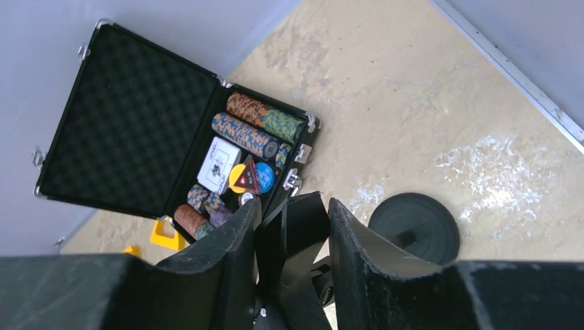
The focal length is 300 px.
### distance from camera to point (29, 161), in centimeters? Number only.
60.9

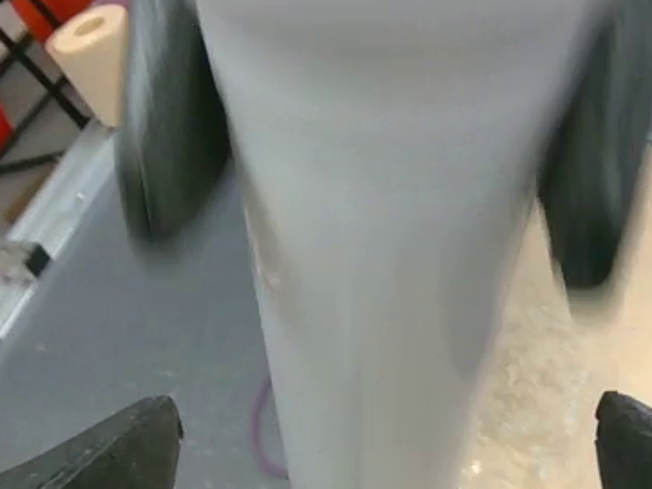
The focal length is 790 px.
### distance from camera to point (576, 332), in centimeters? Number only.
62.8

